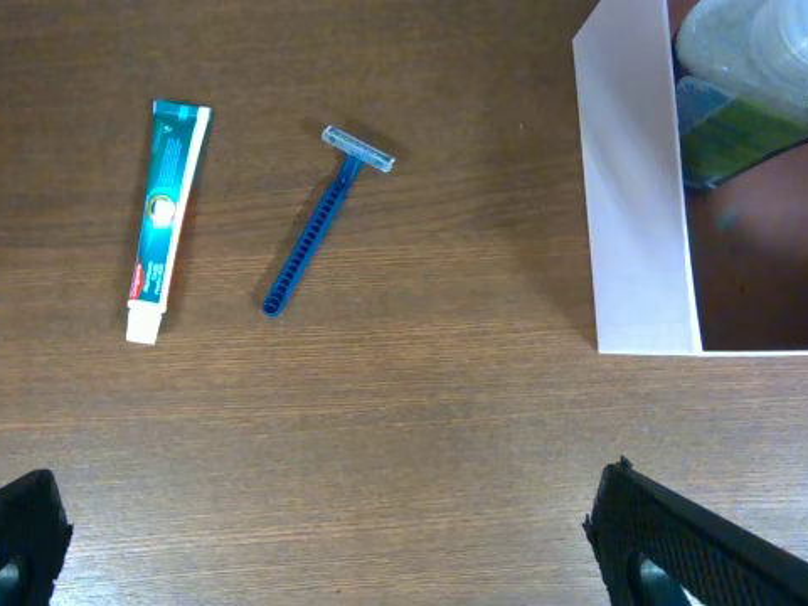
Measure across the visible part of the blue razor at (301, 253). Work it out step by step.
Real size ≈ 11.2 cm
Endpoints: (269, 315), (361, 142)
Size in pixels = √((361 − 269)² + (315 − 142)²) = 196 px
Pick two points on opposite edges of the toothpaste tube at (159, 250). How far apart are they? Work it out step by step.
Real size ≈ 14.4 cm
Endpoints: (145, 342), (183, 104)
Size in pixels = √((183 − 145)² + (342 − 104)²) = 241 px
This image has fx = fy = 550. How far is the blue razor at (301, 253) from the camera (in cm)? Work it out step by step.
Distance from the camera = focal length × real size ÷ size in pixels = 550 × 11.2 ÷ 196 = 31.4 cm
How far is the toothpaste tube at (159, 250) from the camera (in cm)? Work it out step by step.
Distance from the camera = focal length × real size ÷ size in pixels = 550 × 14.4 ÷ 241 = 32.9 cm
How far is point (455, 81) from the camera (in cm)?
32.9
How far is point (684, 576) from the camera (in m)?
0.072
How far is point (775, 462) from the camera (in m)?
0.301
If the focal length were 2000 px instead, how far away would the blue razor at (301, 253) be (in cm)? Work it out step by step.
Distance from the camera = focal length × real size ÷ size in pixels = 2000 × 11.2 ÷ 196 = 114.3 cm
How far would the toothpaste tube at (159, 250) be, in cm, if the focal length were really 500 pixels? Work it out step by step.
Distance from the camera = focal length × real size ÷ size in pixels = 500 × 14.4 ÷ 241 = 29.9 cm
